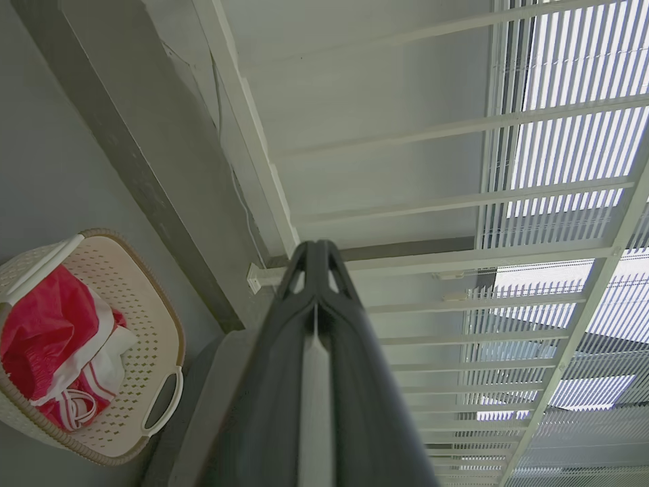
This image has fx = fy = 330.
**Question:** Could you check which is nearer to the camera, the spot at pixel column 515, row 393 or the spot at pixel column 593, row 263?
**Answer:** spot at pixel column 593, row 263

**Question:** Estimate depth: the spot at pixel column 558, row 220. In mm, please. Leave out the unit.
**Answer:** 954

**Question:** the camera and the spot at pixel column 207, row 129 more than 1400 mm apart?
**Answer:** No.

